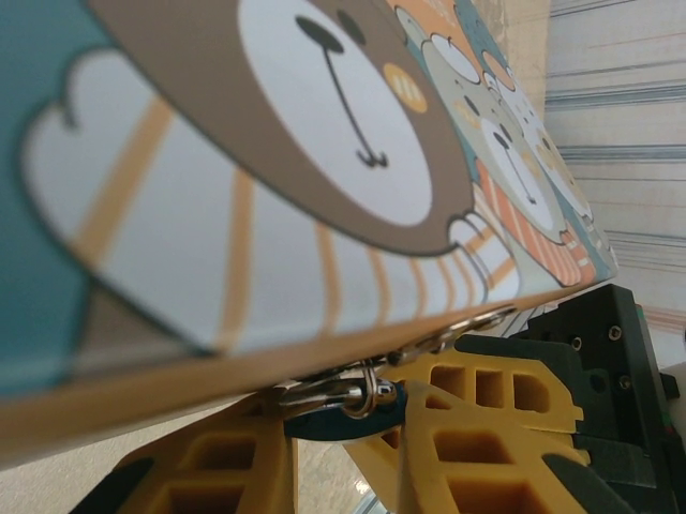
**In this picture, how far from the camera is the surface at <527, 92>?**
45.9 centimetres

**Find the distance between the surface at <625, 382> and the camera.**
12.5 centimetres

**How far does the camera sit from the surface at <685, 164>?**
50.4 centimetres

**Of the surface at <432, 455> and the surface at <679, 271>, which is a longer way from the camera?**
The surface at <679, 271>

**I'm checking: the surface at <585, 142> further than 100 centimetres from the camera? (yes/no)**
No

**What depth would a depth sensor at the camera report for the surface at <237, 468>?**
6.7 centimetres

**So how far is the surface at <679, 271> from the surface at <685, 164>?**
14.0 centimetres

**How far is the surface at <432, 455> located from the surface at <585, 142>?**
61.9 centimetres

